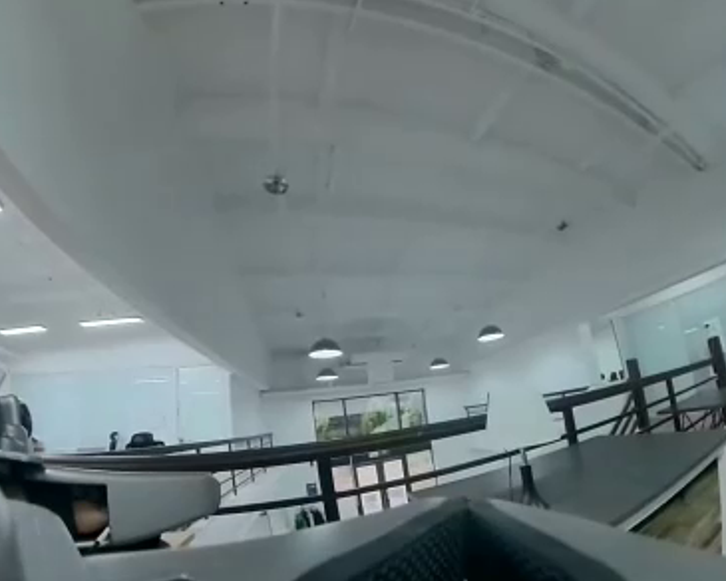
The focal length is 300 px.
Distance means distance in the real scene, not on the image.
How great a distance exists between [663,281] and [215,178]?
5646 millimetres

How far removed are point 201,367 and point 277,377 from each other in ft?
7.276

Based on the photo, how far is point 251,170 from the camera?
3.235 m

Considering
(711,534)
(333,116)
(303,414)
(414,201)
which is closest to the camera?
(711,534)

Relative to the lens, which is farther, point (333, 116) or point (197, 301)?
point (197, 301)

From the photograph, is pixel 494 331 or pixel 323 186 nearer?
pixel 323 186

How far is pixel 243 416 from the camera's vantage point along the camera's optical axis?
5973mm

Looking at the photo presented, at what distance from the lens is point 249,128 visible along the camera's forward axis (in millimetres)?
2763

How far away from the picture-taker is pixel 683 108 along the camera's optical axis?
1.716 metres

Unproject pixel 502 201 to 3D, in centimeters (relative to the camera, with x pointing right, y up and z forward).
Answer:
(178.8, 125.7, 373.0)

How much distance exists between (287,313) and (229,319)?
4.775 ft

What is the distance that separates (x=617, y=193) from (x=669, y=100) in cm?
183.9

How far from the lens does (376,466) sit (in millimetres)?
8272

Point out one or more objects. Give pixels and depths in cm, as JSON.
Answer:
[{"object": "grey table", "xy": [627, 474], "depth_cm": 60.8}]

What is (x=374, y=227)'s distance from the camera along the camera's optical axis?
4213 mm

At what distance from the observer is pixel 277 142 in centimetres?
293.3

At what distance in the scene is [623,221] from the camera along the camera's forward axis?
135.52 inches

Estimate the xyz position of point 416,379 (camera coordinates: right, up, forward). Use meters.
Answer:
(1.217, -2.108, 6.914)
